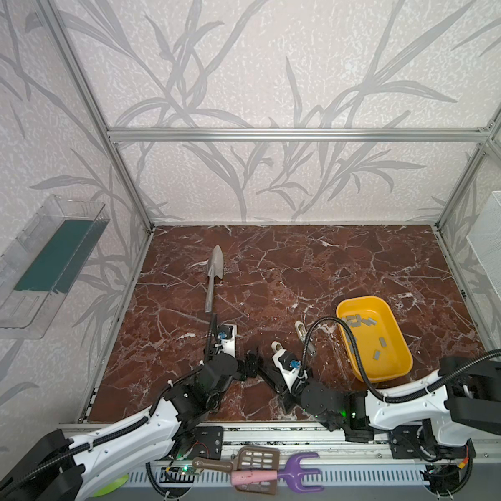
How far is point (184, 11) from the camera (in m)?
0.74
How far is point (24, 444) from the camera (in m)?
0.68
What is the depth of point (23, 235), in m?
0.68
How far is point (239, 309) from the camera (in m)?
1.00
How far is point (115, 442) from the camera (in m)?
0.49
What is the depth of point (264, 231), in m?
1.22
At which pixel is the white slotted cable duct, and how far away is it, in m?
(415, 476), 0.719 m
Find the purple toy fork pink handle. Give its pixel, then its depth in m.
(292, 474), 0.691 m
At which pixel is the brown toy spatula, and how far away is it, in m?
(246, 459), 0.739 m
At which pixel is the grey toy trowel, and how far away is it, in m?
(216, 270), 1.072 m
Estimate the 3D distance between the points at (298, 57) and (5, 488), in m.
1.03
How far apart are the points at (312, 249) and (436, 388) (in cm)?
73.6
